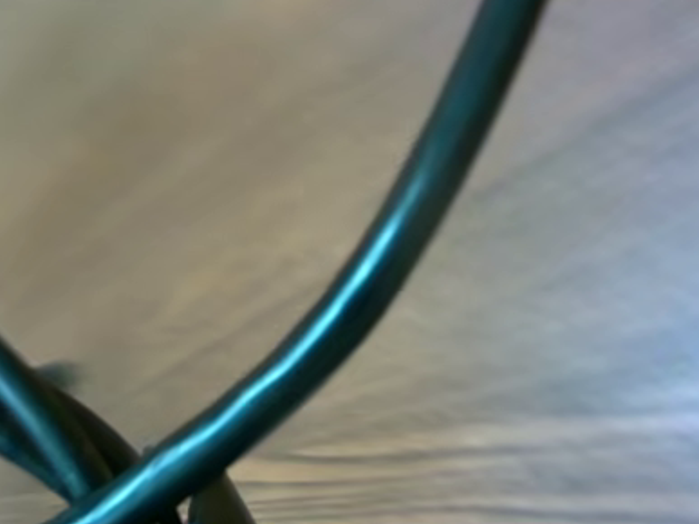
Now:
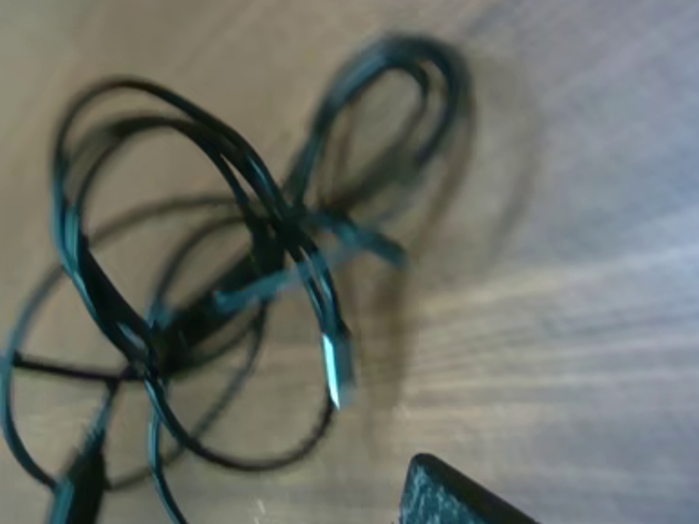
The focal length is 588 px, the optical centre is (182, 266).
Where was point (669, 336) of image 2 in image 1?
[666, 507]
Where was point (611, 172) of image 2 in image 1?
[612, 349]
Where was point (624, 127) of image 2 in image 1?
[624, 311]
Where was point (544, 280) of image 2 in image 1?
[547, 438]
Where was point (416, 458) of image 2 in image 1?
on the gripper
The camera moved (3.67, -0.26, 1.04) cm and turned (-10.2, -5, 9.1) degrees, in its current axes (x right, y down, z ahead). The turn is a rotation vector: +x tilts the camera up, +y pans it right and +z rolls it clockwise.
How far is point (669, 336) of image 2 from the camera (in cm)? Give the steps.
In image 1: (666, 507)
Lens distortion: small
Without the rotation = (666, 507) rotated by (10.2, 5, -9.1) degrees = (759, 322)
Shift in x = 759 − 669 = 90 px
Pixels from centre = 759 − 182 = 577 px
Depth = (focal length × move right − pixels from centre × move ahead) / shift = (588 × 3.67 − 577 × 1.04) / 90 = (2157.96 − 600.08) / 90 = 1557.88 / 90 = 17.3 cm
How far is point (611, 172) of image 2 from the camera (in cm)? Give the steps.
In image 1: (612, 349)
Lens distortion: small
Without the rotation = (612, 349) rotated by (10.2, 5, -9.1) degrees = (697, 168)
Shift in x = 697 − 611 = 86 px
Pixels from centre = 697 − 182 = 515 px
Depth = (focal length × move right − pixels from centre × move ahead) / shift = (588 × 3.67 − 515 × 1.04) / 86 = (2157.96 − 535.6) / 86 = 1622.36 / 86 = 18.9 cm
